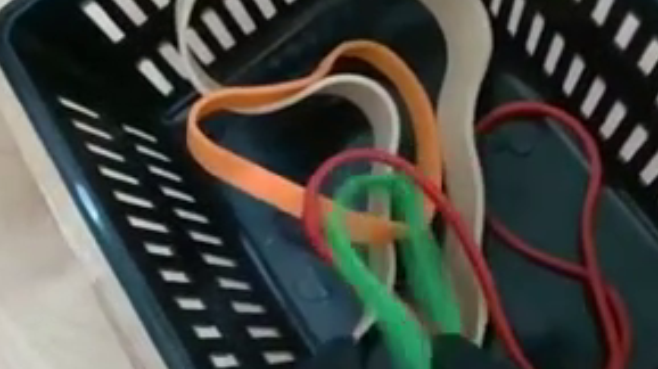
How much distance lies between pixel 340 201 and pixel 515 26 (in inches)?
2.36

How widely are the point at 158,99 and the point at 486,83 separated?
8.4 centimetres

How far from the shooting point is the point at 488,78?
18.4cm

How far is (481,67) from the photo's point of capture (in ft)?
0.565

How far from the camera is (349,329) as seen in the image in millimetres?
175

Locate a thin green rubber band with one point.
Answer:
(388, 304)

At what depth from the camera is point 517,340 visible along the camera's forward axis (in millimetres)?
164

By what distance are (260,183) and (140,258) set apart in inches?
1.25

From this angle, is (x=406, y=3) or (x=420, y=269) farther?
(x=406, y=3)

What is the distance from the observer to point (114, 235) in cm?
14.0

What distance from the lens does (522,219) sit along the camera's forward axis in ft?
0.564

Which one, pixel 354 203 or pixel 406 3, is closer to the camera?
pixel 354 203

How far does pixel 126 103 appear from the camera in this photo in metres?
0.188

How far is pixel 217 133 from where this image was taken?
0.198m

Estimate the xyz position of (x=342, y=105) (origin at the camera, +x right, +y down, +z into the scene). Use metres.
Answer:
(0.003, -0.020, 0.192)

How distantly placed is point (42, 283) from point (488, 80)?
0.131 meters

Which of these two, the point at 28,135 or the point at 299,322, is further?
the point at 28,135

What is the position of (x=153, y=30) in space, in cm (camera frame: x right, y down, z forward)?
(-4.2, -3.7, 17.9)
